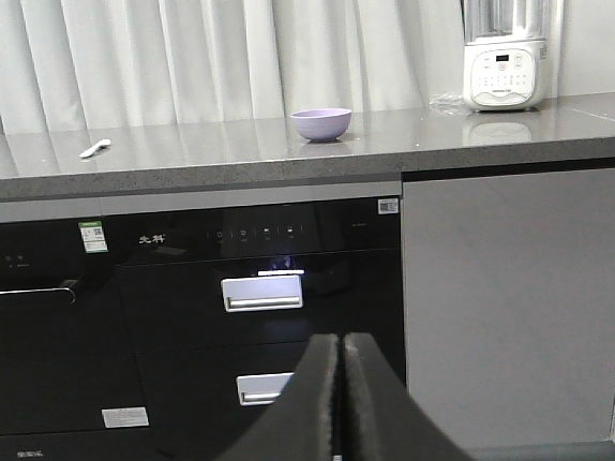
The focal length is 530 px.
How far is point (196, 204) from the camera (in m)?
1.050
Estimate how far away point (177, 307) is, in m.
1.116
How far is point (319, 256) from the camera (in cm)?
109.3
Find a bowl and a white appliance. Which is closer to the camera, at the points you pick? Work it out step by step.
Bowl: at (315, 123), depth ≈ 110.3 cm
White appliance: at (506, 31), depth ≈ 135.7 cm
Depths: 110.3 < 135.7
Closer to the camera: bowl
